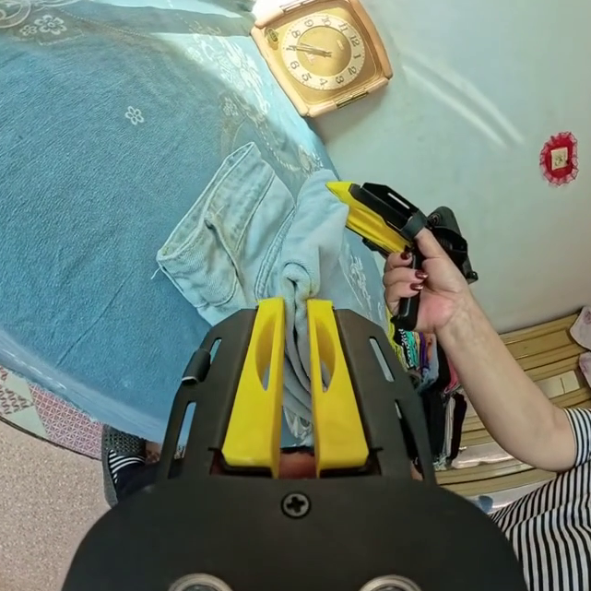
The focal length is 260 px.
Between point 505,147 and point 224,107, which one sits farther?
point 505,147

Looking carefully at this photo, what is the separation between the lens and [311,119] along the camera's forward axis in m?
0.97

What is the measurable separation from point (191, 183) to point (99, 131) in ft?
0.44

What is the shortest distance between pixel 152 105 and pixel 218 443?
0.38 meters

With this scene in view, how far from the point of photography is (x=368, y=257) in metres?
1.21

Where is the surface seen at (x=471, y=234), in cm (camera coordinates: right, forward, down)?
(104.1, 131.7, -37.6)

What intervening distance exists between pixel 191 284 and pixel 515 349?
2612 mm

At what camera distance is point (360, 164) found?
1161 millimetres

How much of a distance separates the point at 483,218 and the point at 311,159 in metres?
1.08

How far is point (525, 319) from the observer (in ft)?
5.80

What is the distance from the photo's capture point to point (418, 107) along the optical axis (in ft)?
2.92

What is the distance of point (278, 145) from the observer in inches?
24.17

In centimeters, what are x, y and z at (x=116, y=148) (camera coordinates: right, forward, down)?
(-18.1, 20.4, -15.2)

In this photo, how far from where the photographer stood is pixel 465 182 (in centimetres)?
109.7

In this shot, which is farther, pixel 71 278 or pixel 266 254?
pixel 266 254

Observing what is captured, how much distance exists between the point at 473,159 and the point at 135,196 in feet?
4.62

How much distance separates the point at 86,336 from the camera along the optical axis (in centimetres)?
16.3

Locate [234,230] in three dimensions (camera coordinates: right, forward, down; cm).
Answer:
(-7.4, 30.7, -7.9)

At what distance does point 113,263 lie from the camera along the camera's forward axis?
0.19 meters

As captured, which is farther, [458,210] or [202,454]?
[458,210]

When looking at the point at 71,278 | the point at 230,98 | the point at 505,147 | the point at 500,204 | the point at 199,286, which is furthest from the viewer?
the point at 500,204

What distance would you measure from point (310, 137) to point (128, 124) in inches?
33.78

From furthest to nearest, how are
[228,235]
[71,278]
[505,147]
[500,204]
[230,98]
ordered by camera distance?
[500,204]
[505,147]
[230,98]
[228,235]
[71,278]
